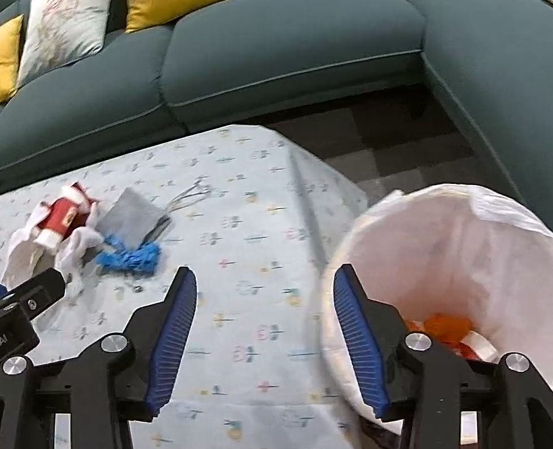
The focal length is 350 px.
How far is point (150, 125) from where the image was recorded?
33.94 inches

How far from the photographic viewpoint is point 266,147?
457mm

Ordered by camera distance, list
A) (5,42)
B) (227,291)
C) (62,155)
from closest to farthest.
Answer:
1. (227,291)
2. (62,155)
3. (5,42)

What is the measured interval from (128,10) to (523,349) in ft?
4.62

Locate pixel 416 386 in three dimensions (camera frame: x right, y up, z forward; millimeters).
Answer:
(33, -39, 73)

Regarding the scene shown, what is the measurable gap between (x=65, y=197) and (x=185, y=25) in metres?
0.76

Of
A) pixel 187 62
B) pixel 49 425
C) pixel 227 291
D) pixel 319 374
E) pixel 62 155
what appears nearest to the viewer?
pixel 49 425

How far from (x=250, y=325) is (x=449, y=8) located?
0.88 metres

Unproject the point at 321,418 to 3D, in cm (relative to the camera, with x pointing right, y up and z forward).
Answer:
(3.7, -16.0, 25.6)

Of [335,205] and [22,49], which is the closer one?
[335,205]

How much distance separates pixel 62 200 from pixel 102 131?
0.54 m

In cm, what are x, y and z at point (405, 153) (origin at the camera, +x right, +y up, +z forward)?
(38.8, 20.7, 98.7)

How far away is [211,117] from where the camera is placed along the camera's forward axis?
872 millimetres

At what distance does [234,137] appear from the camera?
1.583 ft

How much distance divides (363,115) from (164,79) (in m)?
0.65

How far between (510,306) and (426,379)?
0.37 metres

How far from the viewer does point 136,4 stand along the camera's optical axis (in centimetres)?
93.8

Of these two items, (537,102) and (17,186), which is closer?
(537,102)

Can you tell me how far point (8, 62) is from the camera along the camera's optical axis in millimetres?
961

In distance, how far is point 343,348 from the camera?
10.32 inches

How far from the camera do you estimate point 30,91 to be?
2.983ft

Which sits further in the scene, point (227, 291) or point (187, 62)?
point (187, 62)

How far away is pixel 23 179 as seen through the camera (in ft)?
2.97
